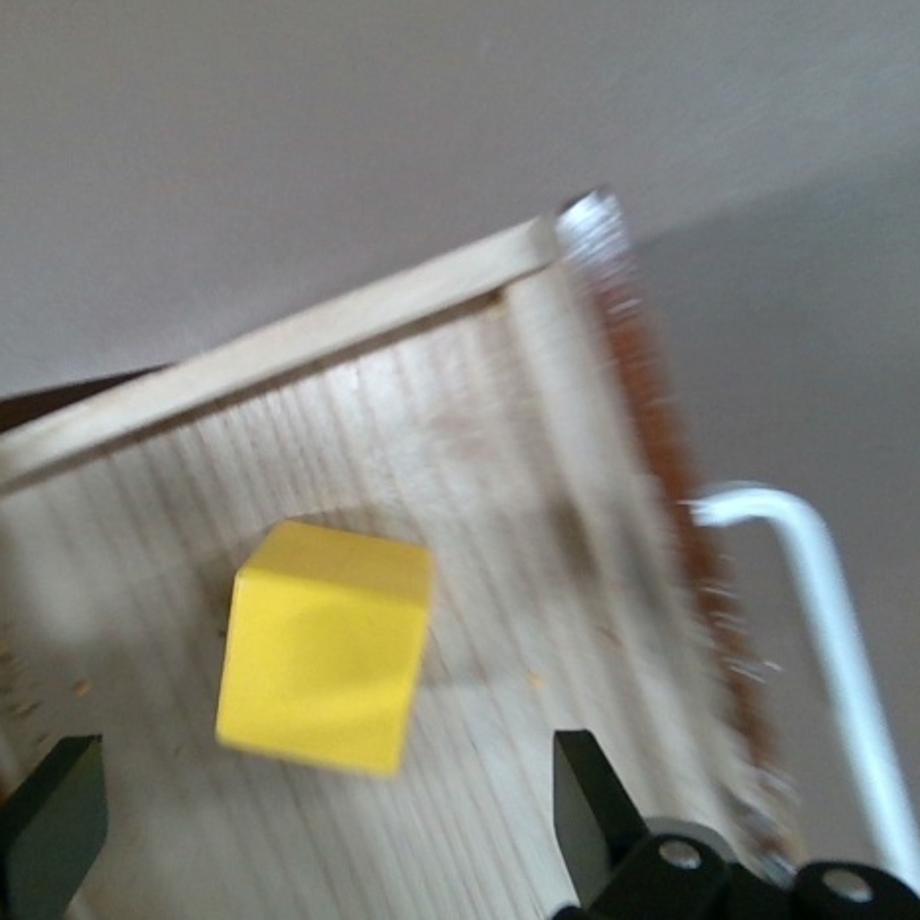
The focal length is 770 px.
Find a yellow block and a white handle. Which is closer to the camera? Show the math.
Yellow block: at (329, 603), depth ≈ 19.3 cm
White handle: at (802, 534), depth ≈ 32.2 cm
Compare the depths: 19.3 < 32.2
Closer to the camera: yellow block
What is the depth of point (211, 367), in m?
0.201
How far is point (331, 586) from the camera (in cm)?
19.4
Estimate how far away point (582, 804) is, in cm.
12.6
